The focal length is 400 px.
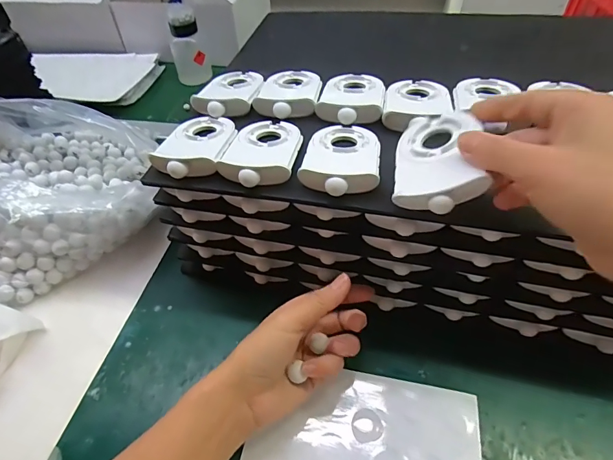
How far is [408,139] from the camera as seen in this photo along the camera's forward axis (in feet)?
0.977

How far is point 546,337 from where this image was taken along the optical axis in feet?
1.192

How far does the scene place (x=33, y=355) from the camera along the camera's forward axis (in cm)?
35.4

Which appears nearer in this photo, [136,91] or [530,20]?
[530,20]

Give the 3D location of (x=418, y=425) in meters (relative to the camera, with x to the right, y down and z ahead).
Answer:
(0.086, 0.151, 0.316)

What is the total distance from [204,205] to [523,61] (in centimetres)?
36.2

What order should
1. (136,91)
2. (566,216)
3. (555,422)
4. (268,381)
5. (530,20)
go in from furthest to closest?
(136,91) → (530,20) → (555,422) → (268,381) → (566,216)

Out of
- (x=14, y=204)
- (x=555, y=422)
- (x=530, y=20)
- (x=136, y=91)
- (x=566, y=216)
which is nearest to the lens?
(x=566, y=216)

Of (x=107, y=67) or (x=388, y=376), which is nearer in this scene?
(x=388, y=376)

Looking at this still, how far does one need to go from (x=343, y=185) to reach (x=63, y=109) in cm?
34.5

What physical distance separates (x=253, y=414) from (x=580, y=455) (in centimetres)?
23.9

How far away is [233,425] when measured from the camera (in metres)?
0.273

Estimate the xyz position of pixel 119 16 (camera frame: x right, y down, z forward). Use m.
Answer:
(-0.360, -0.410, 0.754)

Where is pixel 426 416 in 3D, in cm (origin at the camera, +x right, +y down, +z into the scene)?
(9.3, 14.6, 32.0)

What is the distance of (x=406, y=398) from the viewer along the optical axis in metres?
0.332

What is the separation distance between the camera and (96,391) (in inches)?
13.27

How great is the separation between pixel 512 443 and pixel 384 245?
0.569ft

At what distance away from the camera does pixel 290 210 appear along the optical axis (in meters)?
0.337

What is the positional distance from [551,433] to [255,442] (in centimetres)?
22.4

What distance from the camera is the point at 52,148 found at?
501 mm

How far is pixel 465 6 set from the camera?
3.918ft

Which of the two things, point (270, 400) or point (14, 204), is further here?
point (14, 204)

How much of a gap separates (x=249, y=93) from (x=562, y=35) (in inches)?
13.84
